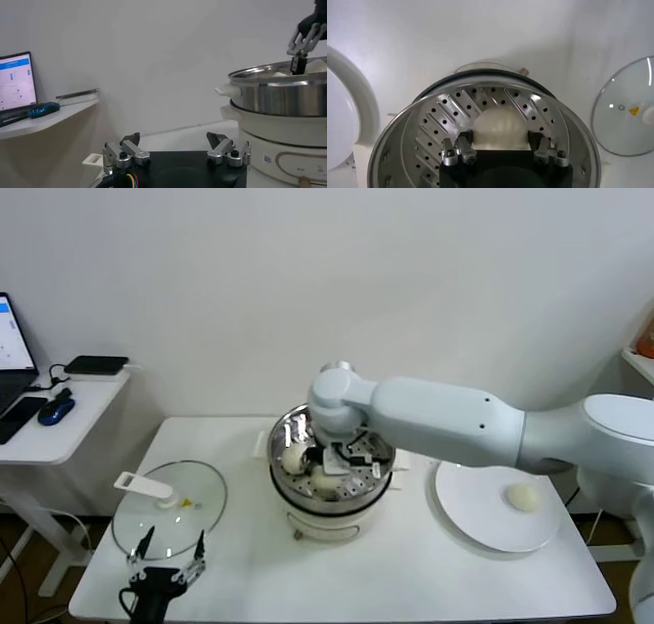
Is the surface at (514,86) more remote from the camera than the surface at (370,9)? Yes or no? Answer: No
What's the camera depth reading for the surface at (487,41)? Use a full sentence. Answer: The surface at (487,41) lies at roughly 36.9 cm from the camera.
For this image, determine the depth of the surface at (629,29). Use a full sentence. Answer: The depth at the surface at (629,29) is 38.8 cm.
Say how far the surface at (487,41) is from the surface at (629,29). Use a full sentence. Answer: The surface at (487,41) and the surface at (629,29) sit about 33.4 cm from each other.
How far back from the lens is the surface at (444,54)? Use a full sentence. Answer: The surface at (444,54) is at a depth of 36.9 cm.
